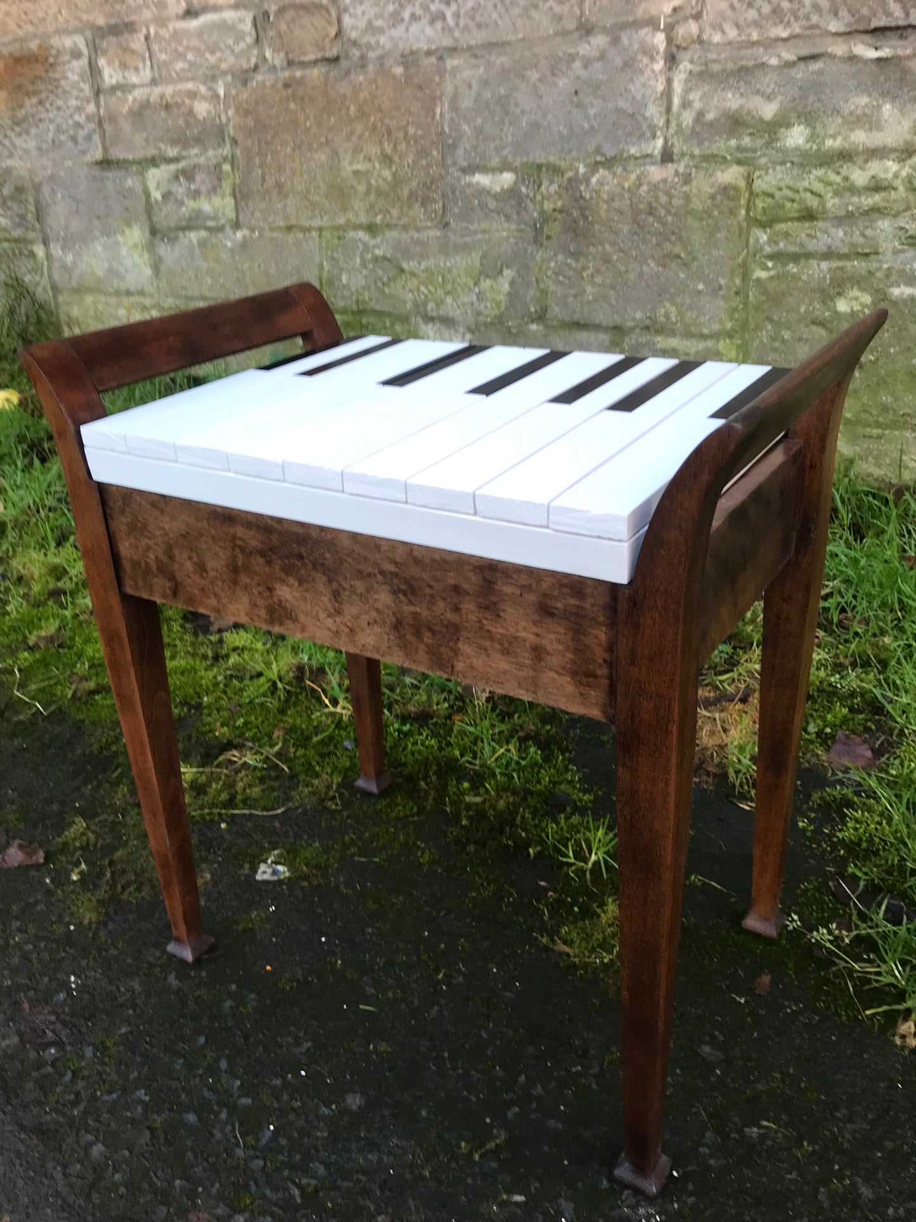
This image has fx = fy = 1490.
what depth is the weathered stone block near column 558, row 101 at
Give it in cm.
230.3 cm.
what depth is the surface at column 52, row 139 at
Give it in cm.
307.8 cm.
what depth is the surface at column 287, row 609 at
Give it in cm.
134.0 cm.
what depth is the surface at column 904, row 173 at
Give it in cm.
209.5 cm.
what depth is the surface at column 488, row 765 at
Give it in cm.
201.0 cm.
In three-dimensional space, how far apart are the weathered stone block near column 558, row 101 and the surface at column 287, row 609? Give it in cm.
128.0 cm.
